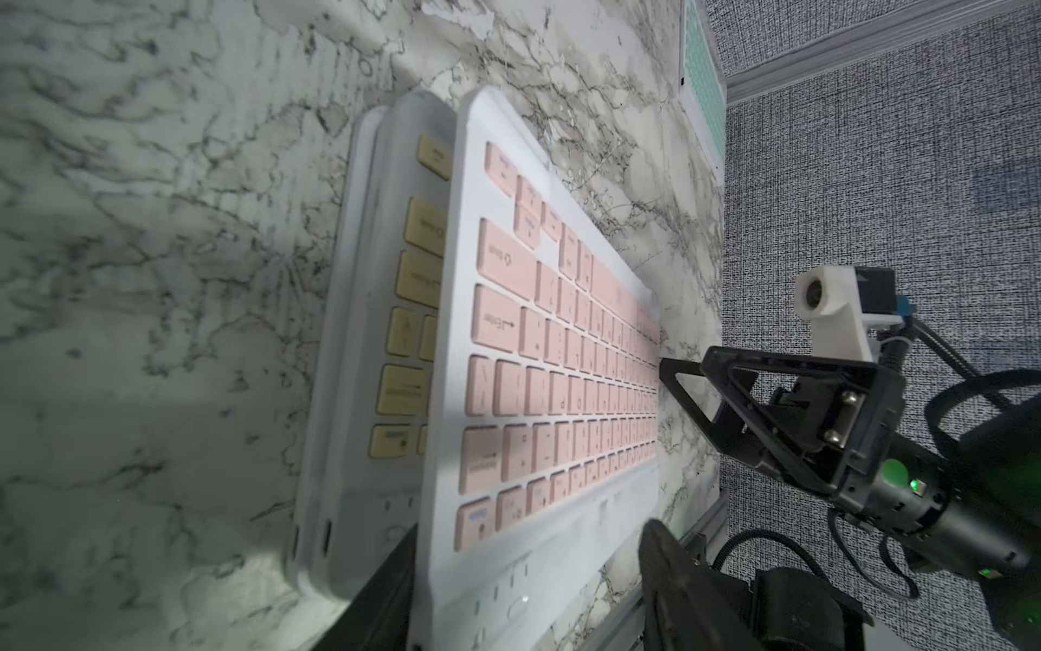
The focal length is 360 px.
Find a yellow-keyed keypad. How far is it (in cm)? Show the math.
Location: (424, 220)
Opposite edges: (423, 248), (428, 203)
Apparent size = sqrt((428 - 423)^2 + (248 - 203)^2) = 45 px
Actual size: about 1.4 cm
Distance from the camera = focal length * actual size / apparent size = 360 * 1.4 / 45 = 11.2 cm
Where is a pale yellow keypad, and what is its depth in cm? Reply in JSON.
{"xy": [403, 383], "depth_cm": 11.4}
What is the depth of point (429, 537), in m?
0.07
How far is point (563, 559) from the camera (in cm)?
13.7
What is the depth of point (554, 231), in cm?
13.5
